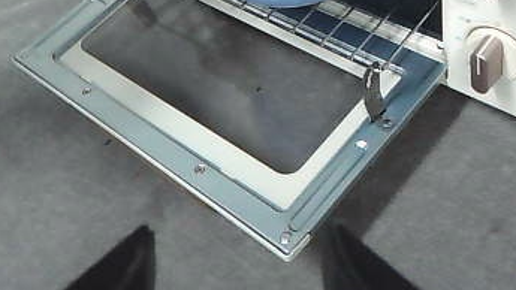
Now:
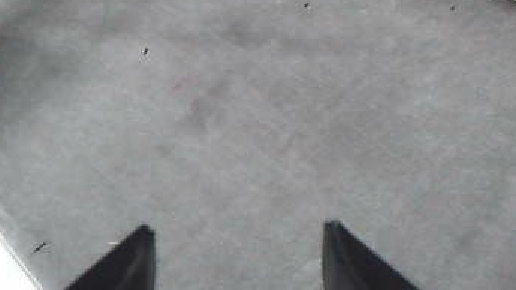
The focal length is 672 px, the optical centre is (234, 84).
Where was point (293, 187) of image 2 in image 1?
[252, 277]
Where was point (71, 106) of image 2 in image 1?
[31, 198]
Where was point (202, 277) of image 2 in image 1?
out of view
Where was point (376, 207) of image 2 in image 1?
out of view
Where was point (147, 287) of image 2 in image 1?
on the gripper
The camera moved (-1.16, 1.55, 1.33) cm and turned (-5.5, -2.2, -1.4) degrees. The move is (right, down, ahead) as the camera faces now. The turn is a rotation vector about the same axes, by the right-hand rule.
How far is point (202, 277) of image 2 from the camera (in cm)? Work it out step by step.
Same point in image 1: out of view, so can't triangulate
Estimated depth ~ 39.1 cm
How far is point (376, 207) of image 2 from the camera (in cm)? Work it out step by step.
Same point in image 1: out of view, so can't triangulate
Estimated depth ~ 38.7 cm
